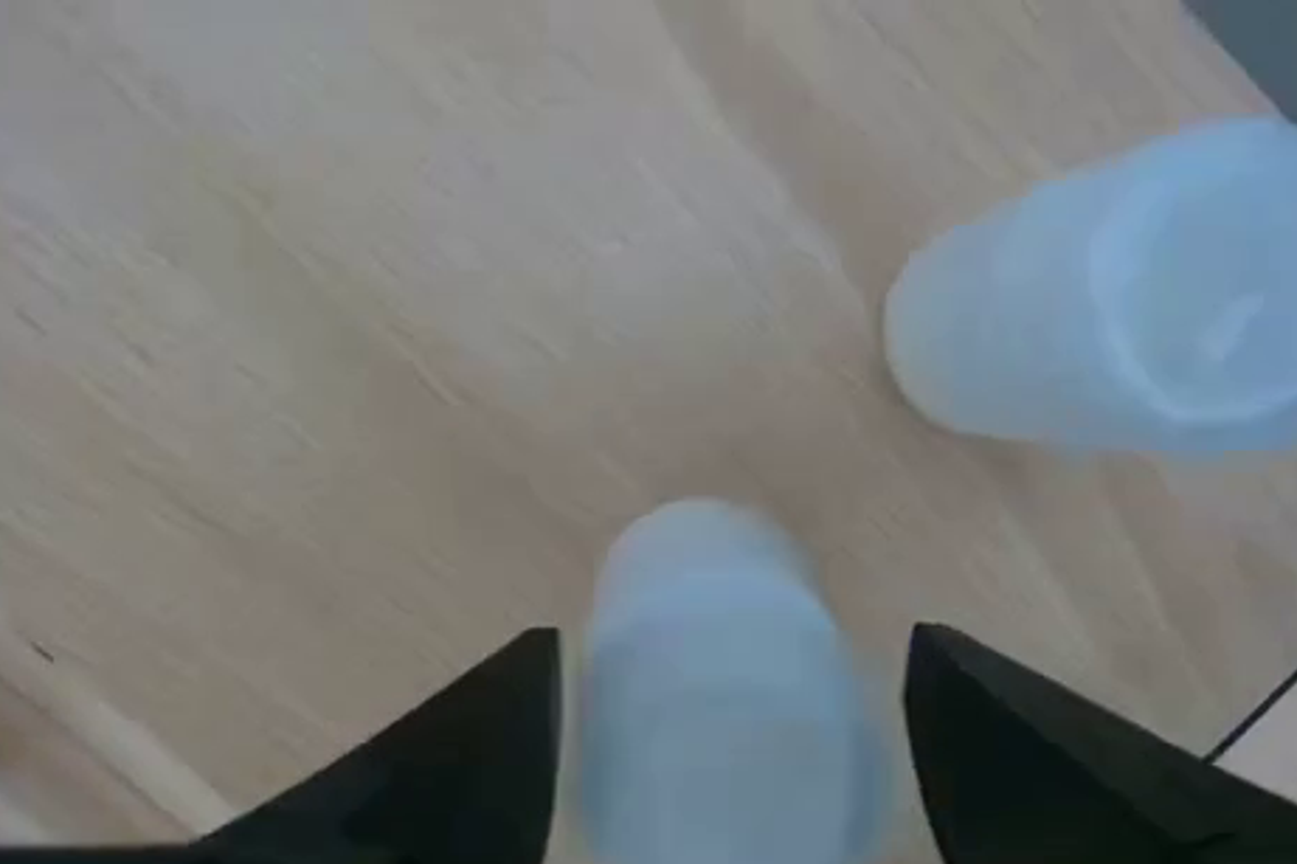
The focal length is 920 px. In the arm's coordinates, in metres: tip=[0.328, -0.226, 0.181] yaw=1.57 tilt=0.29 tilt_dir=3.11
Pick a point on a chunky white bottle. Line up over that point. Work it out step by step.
Chunky white bottle: pixel (730, 789)
Spot straight below the gripper: (735, 668)
Gap right in the image ~ -0.003 m
Gap up in the image ~ -0.006 m
Image right, in the arm's axes = (cos(yaw), sin(yaw)) = (cos(1.57), sin(1.57)) = (0.001, 1.000)
Image up, in the arm's axes = (-sin(yaw), cos(yaw)) = (-1.000, 0.001)
Move = gap right * image right + gap up * image up = -0.003 * (0.001, 1.000) + (-0.006) * (-1.000, 0.001) = (0.006, -0.003) m
New position = tip + move = (0.328, -0.226) + (0.006, -0.003) = (0.334, -0.229) m
Length of the move = sqrt(0.006**2 + (-0.003)**2) = 0.007 m
Lined up to begin with (within 0.02 m)? 0.007 < 0.02, so yes
